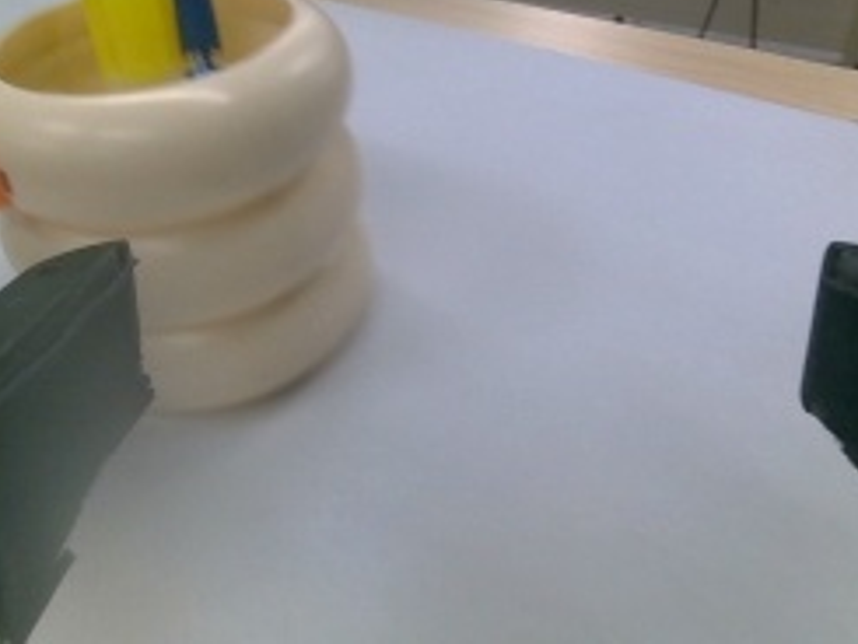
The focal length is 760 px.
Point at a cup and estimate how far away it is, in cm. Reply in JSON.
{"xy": [166, 187], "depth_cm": 16.9}
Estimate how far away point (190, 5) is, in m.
0.203
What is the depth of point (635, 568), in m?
0.174
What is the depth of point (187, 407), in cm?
21.0
